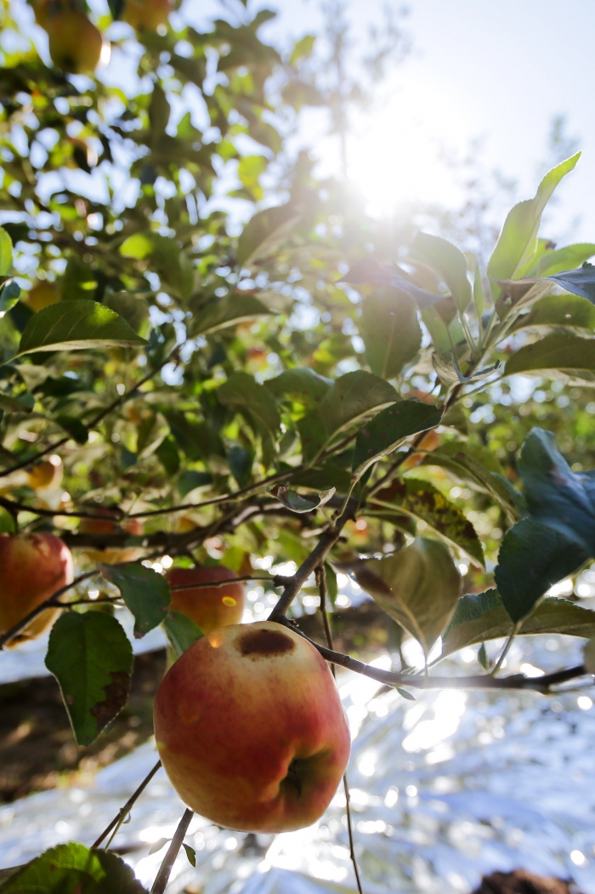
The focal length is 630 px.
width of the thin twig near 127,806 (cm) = 0.3
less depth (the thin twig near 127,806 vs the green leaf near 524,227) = thin twig
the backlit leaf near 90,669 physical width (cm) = 3.7
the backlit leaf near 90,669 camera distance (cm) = 28.7
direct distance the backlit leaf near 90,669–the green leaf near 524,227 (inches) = 11.0
